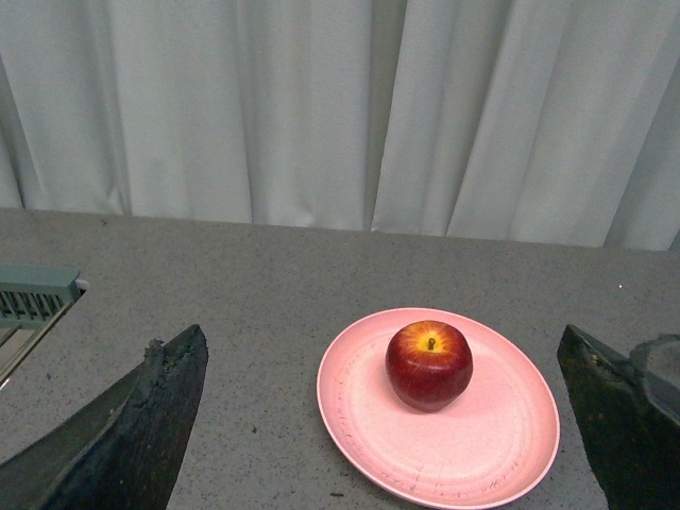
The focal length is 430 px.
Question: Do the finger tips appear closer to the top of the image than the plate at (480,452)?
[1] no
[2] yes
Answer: 2

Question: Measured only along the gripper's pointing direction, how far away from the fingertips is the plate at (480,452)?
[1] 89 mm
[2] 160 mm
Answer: 2

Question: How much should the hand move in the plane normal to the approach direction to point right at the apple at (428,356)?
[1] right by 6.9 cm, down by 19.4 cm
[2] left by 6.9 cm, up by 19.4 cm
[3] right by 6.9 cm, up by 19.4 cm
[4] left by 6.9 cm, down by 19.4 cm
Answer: 1

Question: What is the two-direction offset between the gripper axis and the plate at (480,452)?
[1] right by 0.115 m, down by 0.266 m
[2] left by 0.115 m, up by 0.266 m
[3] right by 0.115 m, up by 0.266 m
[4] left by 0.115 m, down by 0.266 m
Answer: 1

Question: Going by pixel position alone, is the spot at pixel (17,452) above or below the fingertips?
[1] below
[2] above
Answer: 1

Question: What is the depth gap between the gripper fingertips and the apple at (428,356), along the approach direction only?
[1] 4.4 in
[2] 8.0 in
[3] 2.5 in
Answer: 2

